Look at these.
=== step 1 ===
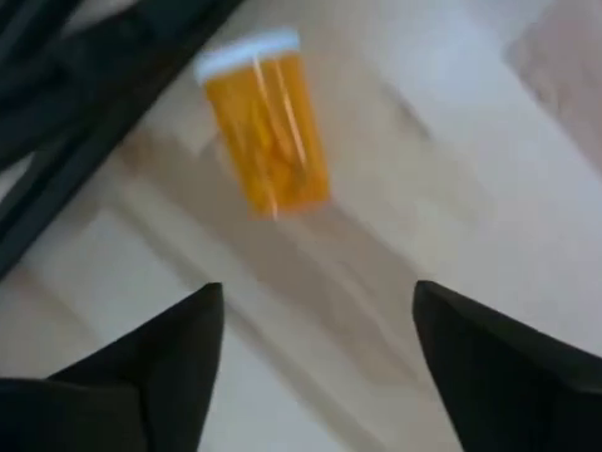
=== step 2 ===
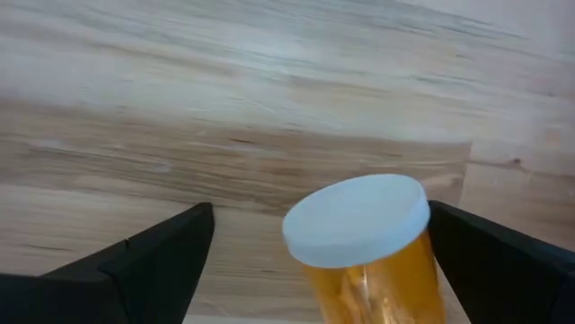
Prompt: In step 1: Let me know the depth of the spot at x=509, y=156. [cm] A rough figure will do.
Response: 20

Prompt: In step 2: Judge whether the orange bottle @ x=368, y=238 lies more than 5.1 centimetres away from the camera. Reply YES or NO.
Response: YES

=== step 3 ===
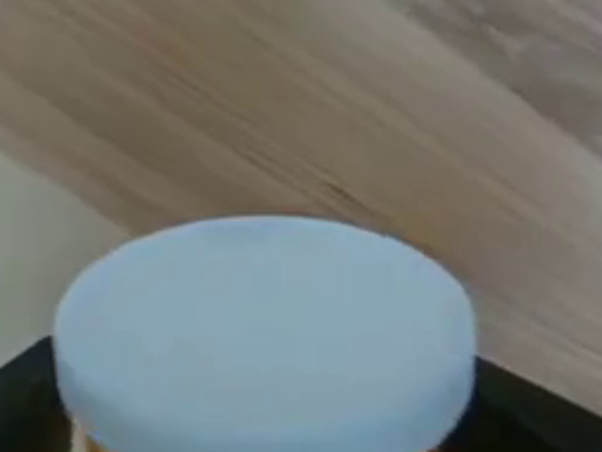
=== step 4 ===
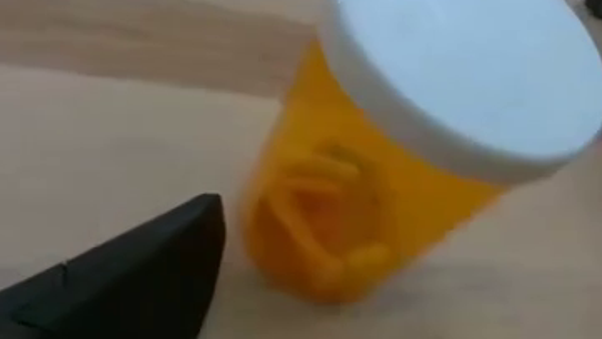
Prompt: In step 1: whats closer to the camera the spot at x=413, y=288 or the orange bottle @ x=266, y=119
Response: orange bottle @ x=266, y=119

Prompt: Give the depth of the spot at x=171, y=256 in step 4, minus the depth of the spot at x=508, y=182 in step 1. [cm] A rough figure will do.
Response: -11

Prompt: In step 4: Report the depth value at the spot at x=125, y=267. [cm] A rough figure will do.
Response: 8

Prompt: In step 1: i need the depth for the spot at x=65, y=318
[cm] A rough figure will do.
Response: 23

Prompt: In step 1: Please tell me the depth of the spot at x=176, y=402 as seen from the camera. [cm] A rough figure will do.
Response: 7

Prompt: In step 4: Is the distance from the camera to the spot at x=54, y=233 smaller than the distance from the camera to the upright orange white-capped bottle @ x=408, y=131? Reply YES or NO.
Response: NO

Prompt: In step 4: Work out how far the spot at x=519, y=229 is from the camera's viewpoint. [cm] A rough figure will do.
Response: 15

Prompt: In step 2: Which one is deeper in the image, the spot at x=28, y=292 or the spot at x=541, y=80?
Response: spot at x=541, y=80

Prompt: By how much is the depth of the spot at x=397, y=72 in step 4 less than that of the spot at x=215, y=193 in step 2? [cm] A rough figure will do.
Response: 4

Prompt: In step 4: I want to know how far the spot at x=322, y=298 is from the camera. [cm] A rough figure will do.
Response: 12

